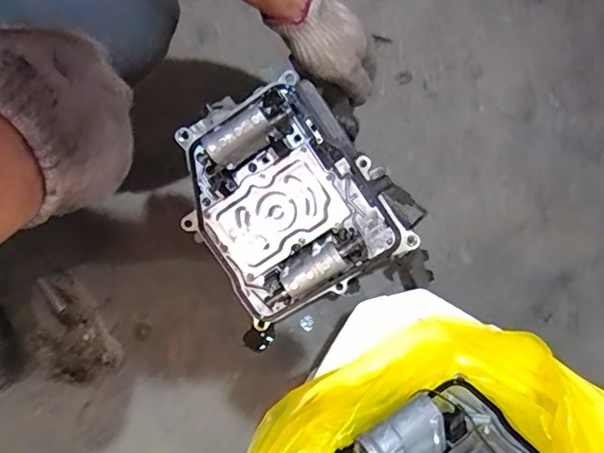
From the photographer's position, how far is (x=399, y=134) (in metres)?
0.73

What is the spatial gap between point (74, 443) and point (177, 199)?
1.060 feet

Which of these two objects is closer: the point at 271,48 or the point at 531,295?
the point at 531,295

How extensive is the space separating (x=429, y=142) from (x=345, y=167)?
0.24 metres

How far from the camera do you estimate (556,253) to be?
2.250 ft

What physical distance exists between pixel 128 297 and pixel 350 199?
0.32 metres

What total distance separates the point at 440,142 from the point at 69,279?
534 mm

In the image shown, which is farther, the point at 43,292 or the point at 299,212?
the point at 43,292

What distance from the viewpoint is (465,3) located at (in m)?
0.79

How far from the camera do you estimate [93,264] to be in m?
0.66

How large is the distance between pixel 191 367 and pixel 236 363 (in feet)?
0.18

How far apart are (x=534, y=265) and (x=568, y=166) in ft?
0.51

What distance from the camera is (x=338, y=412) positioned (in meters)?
0.43

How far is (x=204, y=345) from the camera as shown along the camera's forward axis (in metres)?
0.64

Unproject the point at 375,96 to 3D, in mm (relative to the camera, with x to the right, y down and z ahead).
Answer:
(109, -193, 755)

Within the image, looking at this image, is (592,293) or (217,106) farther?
(592,293)

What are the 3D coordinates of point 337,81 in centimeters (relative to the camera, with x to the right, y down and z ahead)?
(3.6, -14.7, 51.7)

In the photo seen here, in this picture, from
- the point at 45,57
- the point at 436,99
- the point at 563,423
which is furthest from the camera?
the point at 436,99

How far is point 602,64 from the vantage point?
0.78 m

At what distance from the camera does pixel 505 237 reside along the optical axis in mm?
684

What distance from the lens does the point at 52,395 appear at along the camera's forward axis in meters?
0.62

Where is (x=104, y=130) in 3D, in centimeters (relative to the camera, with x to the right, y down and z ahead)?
(-10.3, -5.0, 26.7)

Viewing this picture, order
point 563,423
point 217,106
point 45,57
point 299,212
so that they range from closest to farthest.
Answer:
point 45,57
point 563,423
point 299,212
point 217,106
